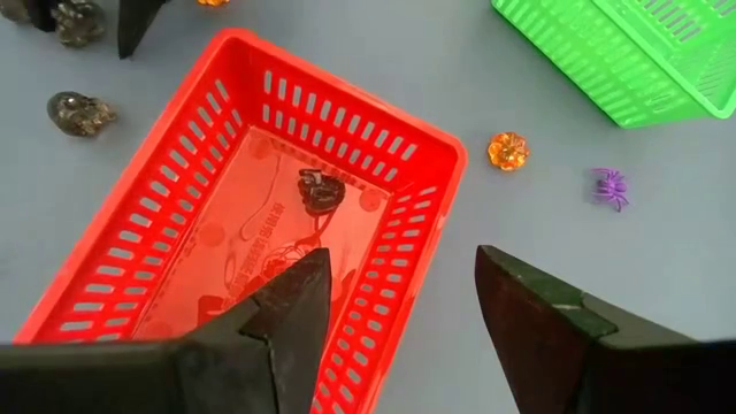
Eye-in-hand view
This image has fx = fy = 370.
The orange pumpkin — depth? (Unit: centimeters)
It's roughly 22.2 cm from the lens.
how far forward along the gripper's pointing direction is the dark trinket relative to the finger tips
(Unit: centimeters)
It's 8.4 cm.
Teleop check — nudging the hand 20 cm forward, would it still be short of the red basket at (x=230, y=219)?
no
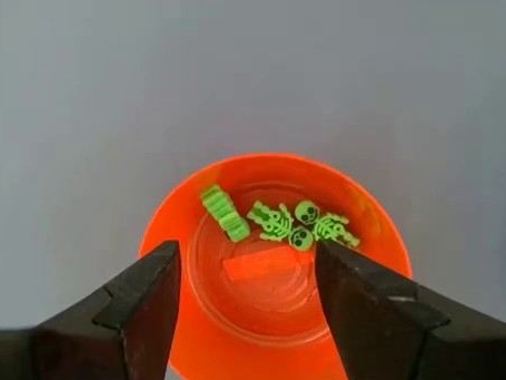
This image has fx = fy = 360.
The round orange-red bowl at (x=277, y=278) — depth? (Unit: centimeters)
It's roughly 19.7 cm from the lens.
